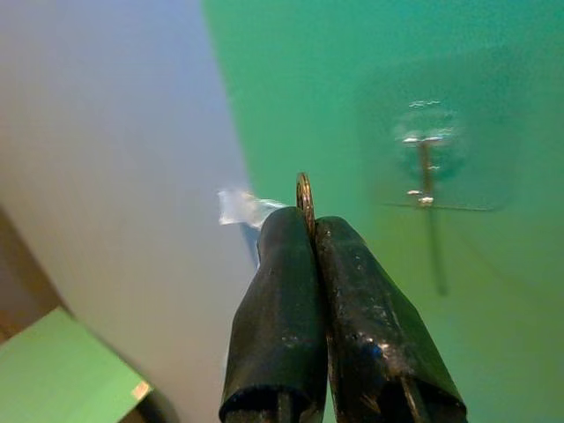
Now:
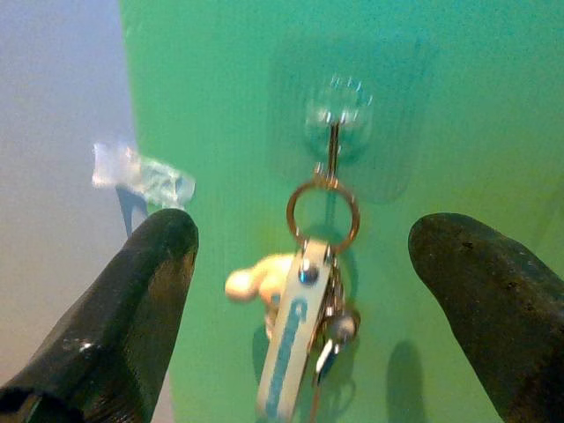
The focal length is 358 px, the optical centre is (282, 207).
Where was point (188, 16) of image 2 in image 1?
[276, 74]
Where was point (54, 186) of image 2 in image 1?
[192, 229]
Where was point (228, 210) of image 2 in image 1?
hidden
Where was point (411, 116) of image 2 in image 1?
[507, 121]
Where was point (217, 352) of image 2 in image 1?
hidden
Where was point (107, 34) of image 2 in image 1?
[216, 103]
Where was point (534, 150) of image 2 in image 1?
out of view
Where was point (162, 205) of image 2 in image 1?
hidden
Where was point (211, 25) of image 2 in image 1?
[297, 77]
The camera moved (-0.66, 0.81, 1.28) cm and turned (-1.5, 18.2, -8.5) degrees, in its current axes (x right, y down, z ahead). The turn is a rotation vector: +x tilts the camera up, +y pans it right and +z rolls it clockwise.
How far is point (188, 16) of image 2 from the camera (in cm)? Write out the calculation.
Same point in image 1: (276, 74)
Lens distortion: small
Corrected for the turn = (276, 74) rotated by (1.5, -18.2, 8.5) degrees = (180, 48)
Parallax in y = 48 − 16 = 32 px
Pixels from centre = 48 − 207 = -159 px
Depth = (focal length × move down − pixels from centre × move ahead) / parallax = (358 × 0.81 − (-159) × 1.28) / 32 = (289.98 − (-203.52)) / 32 = 493.5 / 32 = 15.4 cm
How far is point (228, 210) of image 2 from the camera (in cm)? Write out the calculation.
Same point in image 1: hidden, so can't triangulate
Estimated depth ≈ 17.3 cm
